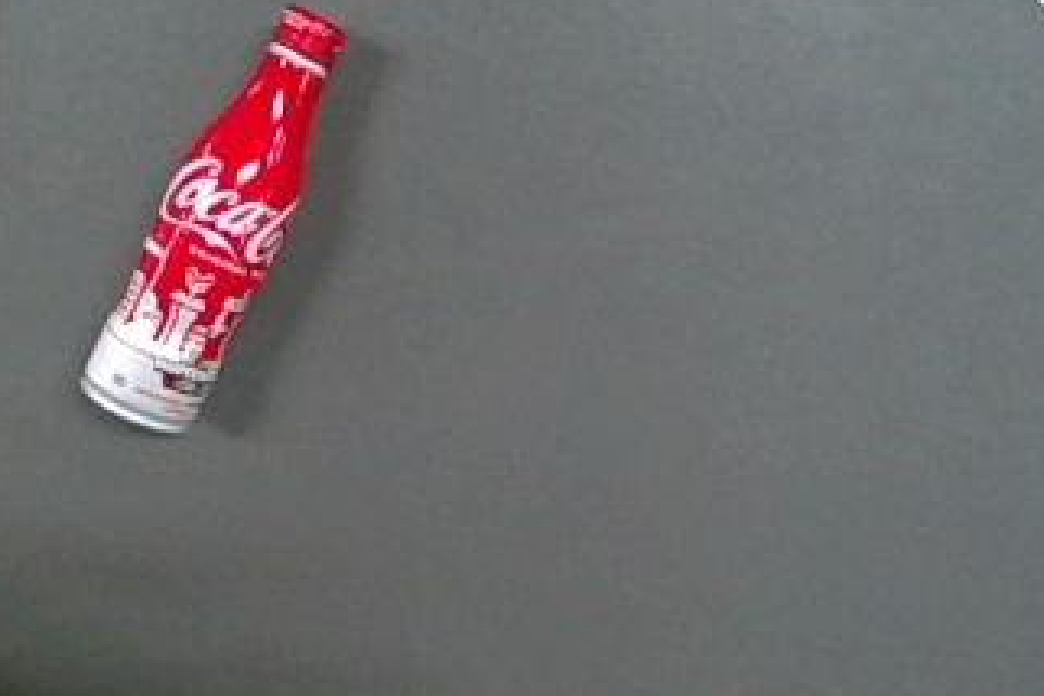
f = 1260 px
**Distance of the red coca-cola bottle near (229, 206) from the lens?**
~20.3in

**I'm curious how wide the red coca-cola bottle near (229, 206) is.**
~1.9in

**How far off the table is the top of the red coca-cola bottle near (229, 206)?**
~1.9in

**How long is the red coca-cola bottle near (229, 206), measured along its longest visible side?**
~7.3in

